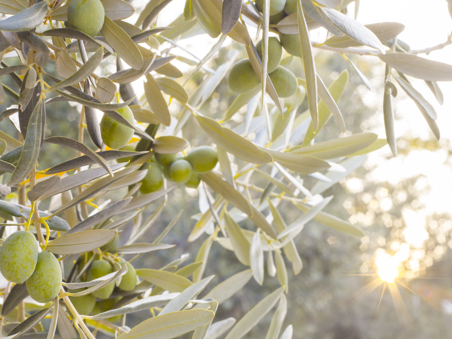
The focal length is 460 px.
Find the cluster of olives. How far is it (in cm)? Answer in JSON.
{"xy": [274, 49], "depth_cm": 25.3}
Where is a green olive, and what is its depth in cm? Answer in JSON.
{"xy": [45, 278], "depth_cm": 20.2}
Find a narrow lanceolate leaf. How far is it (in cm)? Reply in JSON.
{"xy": [165, 326], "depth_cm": 21.1}
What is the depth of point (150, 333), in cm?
21.5
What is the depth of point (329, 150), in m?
0.322
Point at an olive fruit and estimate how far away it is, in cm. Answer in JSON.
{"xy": [18, 256], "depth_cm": 19.6}
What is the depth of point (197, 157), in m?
0.323
